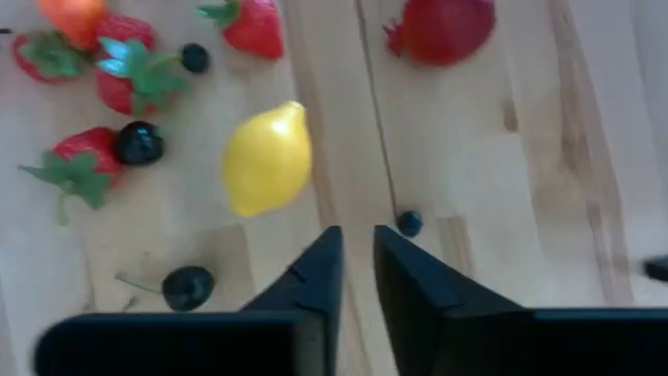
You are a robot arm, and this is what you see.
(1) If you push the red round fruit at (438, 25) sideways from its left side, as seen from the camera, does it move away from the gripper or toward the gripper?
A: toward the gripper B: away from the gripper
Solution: B: away from the gripper
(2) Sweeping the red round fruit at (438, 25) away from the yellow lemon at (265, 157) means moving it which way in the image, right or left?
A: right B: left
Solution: A: right
